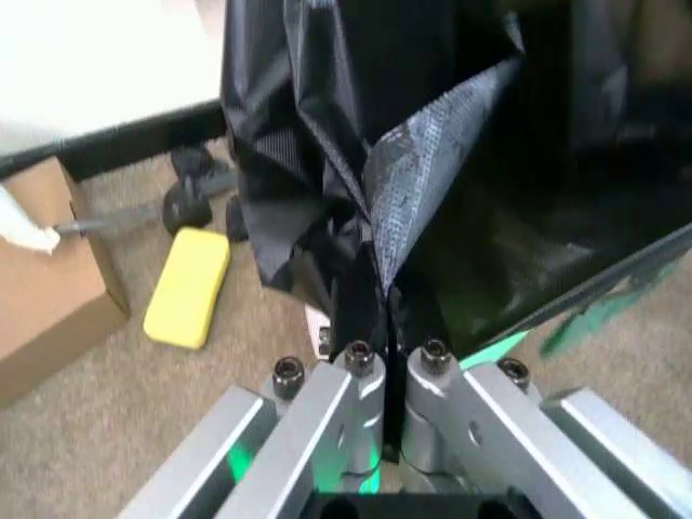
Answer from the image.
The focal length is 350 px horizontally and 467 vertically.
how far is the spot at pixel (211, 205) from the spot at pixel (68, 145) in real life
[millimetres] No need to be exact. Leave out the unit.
199
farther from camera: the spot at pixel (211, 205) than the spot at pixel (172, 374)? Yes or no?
yes
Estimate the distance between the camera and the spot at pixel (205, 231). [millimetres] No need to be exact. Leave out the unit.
452
